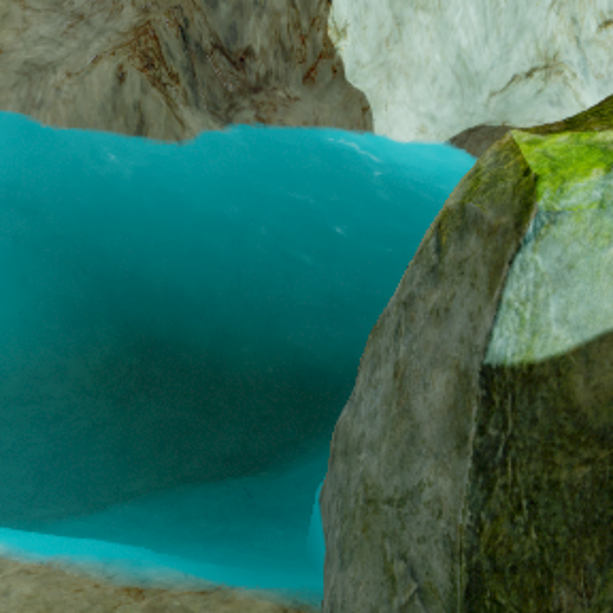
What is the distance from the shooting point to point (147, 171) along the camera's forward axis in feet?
54.7

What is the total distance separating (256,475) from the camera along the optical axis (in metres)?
13.4

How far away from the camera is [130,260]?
56.1 ft

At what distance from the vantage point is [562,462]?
3.80 meters

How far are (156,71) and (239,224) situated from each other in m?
3.78

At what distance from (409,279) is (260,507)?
774 cm

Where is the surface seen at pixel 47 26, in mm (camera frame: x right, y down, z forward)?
(-5976, -6420, 17762)

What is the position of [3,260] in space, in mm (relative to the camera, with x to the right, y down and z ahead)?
(-6888, -914, 16694)

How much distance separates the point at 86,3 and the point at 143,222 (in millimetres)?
5340

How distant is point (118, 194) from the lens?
55.5 feet

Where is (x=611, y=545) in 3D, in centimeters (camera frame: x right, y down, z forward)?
(180, 141, 372)

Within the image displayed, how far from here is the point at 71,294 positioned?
16954mm

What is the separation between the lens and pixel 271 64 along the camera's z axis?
736 inches

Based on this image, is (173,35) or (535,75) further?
(535,75)

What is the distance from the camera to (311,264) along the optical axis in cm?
1741

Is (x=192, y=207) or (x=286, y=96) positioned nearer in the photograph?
(x=192, y=207)

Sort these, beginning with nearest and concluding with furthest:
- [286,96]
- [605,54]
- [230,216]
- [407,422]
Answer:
1. [407,422]
2. [230,216]
3. [286,96]
4. [605,54]

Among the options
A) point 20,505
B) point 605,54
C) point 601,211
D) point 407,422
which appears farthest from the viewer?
point 605,54

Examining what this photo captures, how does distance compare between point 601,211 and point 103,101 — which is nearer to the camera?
point 601,211

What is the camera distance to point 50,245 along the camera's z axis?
16919mm

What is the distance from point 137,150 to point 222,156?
202cm

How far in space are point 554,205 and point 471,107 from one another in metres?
16.8

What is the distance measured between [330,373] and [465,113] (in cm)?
834
